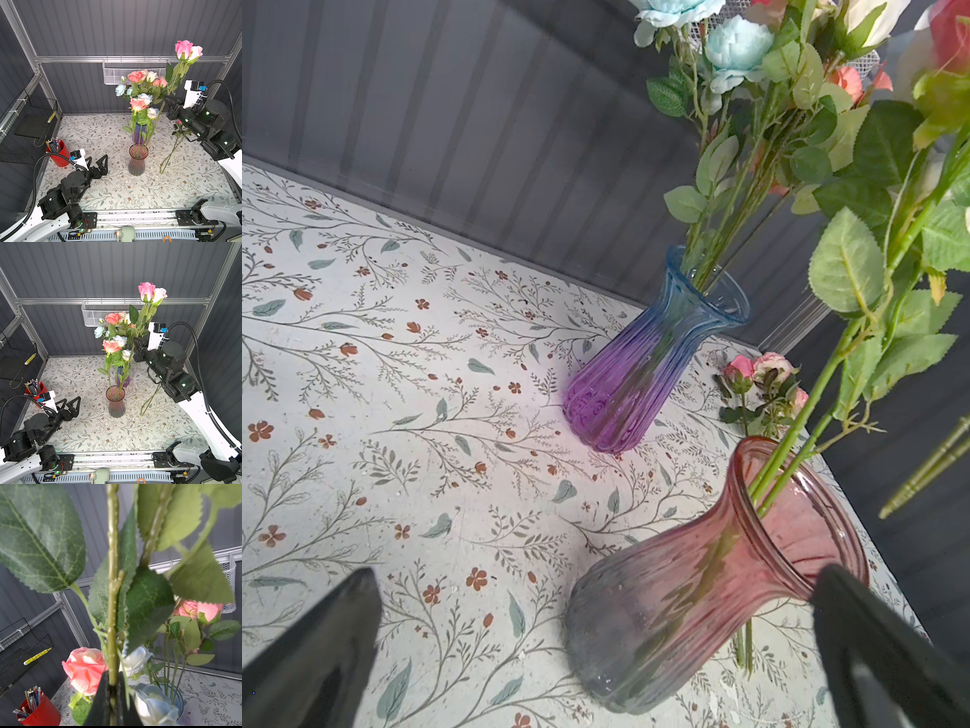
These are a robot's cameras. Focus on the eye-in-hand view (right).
Before grasping the pink vase at (688,599), what lateral and vertical alignment move is needed?
[1] right 0.061 m, up 0.176 m [2] left 0.061 m, down 0.176 m [3] left 0.061 m, up 0.176 m [4] right 0.061 m, down 0.176 m
Answer: [4] right 0.061 m, down 0.176 m
From the fingertips, how far forward (along the gripper axis) is the blue-purple vase at (647,361)?
[1] 1.315 m [2] 0.656 m [3] 0.327 m
Answer: [3] 0.327 m
The blue-purple vase at (647,361) — left of the gripper or not?
[1] Yes [2] No
Answer: [2] No
How far does the hand need to go straight ahead to be even with the pink vase at (688,599)?
[1] 0.119 m [2] 0.073 m [3] 0.027 m [4] 0.045 m
Answer: [1] 0.119 m
